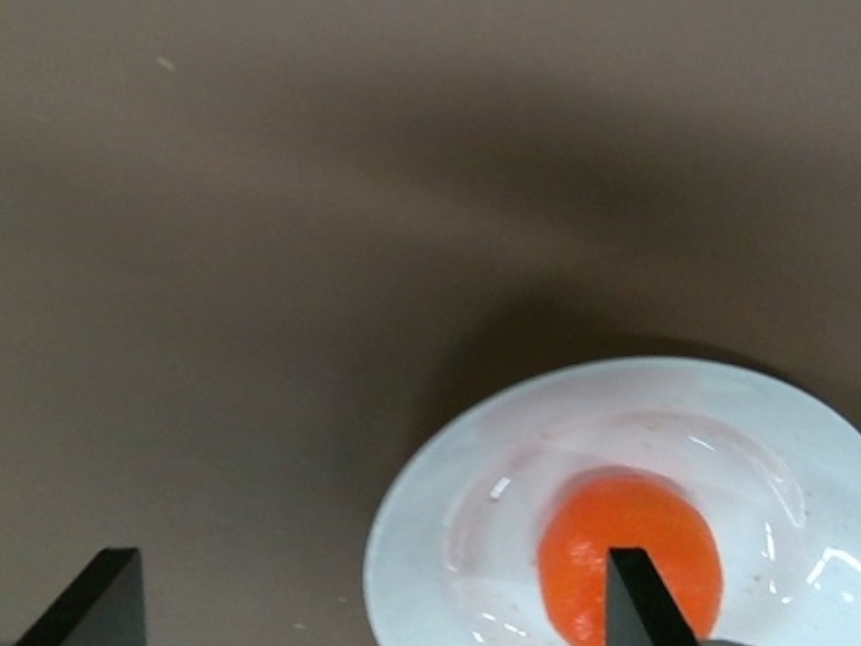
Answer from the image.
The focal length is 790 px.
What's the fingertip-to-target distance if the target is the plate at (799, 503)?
24.8cm
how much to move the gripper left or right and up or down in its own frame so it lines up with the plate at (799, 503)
right: 17.2cm, then down: 5.5cm
